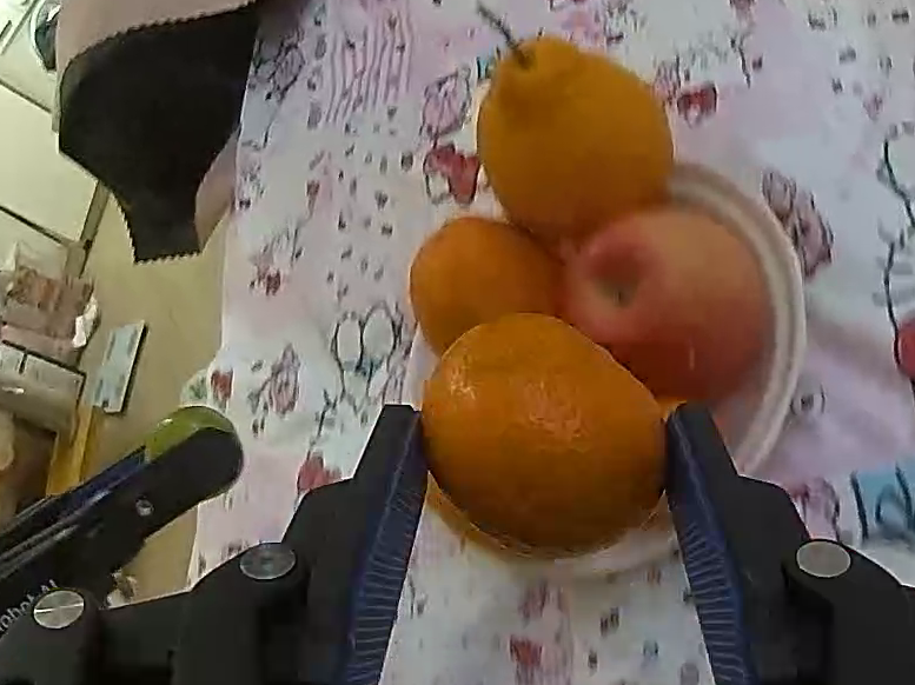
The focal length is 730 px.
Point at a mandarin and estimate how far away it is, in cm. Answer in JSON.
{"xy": [544, 427], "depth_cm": 10.5}
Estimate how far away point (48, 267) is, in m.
2.135
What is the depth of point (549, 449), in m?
0.104
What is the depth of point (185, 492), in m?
0.187
